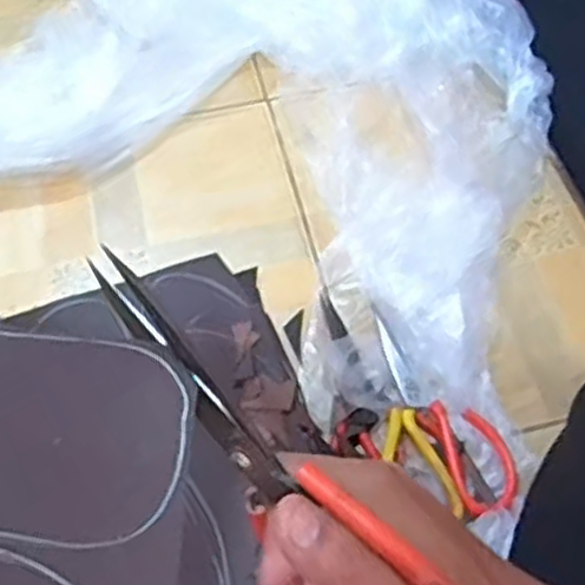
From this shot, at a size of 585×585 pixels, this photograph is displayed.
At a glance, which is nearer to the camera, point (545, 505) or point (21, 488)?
point (21, 488)

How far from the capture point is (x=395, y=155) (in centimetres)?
79.6

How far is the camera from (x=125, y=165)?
2.664 feet

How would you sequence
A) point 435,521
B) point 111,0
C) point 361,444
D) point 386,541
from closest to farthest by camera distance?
point 386,541 < point 435,521 < point 361,444 < point 111,0

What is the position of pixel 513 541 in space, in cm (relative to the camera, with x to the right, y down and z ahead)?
(15.2, 17.1, 58.8)

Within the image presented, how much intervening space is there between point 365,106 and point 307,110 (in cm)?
6.1

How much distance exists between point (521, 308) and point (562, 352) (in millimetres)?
50

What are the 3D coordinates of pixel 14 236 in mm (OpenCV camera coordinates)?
(-272, -55, 783)

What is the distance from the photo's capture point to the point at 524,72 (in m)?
0.824

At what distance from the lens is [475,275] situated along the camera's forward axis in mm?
719

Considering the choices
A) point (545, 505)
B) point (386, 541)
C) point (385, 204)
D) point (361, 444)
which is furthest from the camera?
point (385, 204)

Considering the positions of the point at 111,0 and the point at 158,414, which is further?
the point at 111,0

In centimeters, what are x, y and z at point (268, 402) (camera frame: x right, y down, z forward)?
(-1.8, 8.1, 61.3)

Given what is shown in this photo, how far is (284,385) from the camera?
620mm

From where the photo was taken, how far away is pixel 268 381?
24.37 inches

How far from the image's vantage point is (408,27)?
838 mm

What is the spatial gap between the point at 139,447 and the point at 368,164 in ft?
1.750

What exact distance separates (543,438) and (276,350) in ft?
0.778

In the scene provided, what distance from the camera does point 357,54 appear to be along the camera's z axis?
2.756ft

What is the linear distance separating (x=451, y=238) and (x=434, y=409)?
5.87 inches

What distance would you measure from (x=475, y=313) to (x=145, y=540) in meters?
0.336

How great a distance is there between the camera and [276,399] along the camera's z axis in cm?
61.5

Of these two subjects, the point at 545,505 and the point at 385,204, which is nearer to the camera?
the point at 545,505
